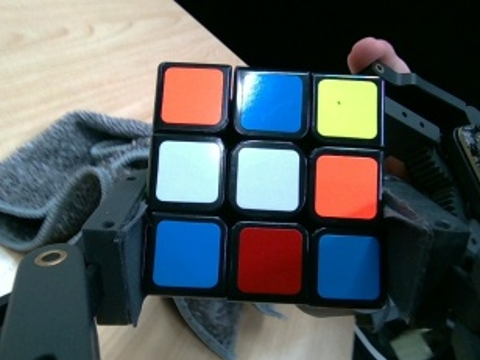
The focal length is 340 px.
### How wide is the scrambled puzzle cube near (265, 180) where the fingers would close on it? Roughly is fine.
6 cm.

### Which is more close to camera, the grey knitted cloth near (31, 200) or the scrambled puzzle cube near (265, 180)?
The scrambled puzzle cube.

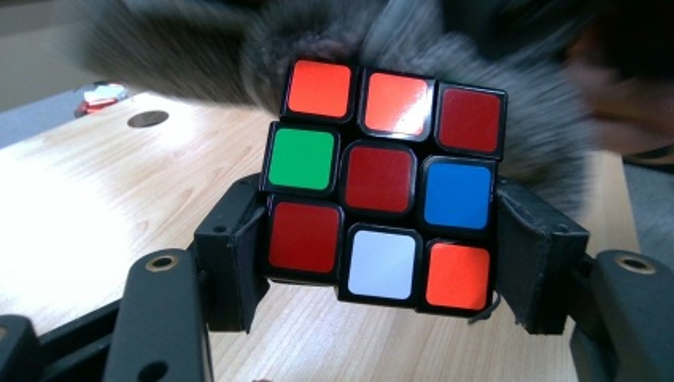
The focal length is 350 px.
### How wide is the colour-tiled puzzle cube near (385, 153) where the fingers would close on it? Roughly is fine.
6 cm.

